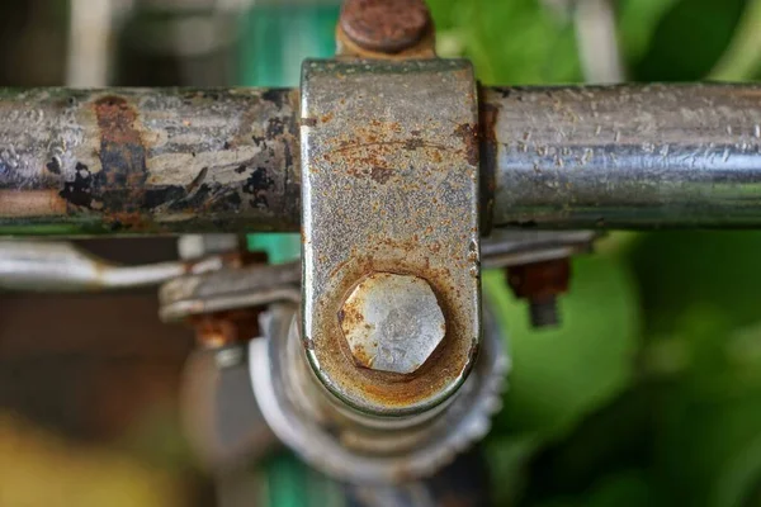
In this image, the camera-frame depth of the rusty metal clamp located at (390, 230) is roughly 22.5 centimetres.
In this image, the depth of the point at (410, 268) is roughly 22.5 centimetres.
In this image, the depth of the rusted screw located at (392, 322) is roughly 22.1 centimetres.
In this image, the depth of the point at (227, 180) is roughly 23.5 centimetres.
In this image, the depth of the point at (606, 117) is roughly 23.4 centimetres.
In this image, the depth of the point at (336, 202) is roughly 22.5 centimetres.
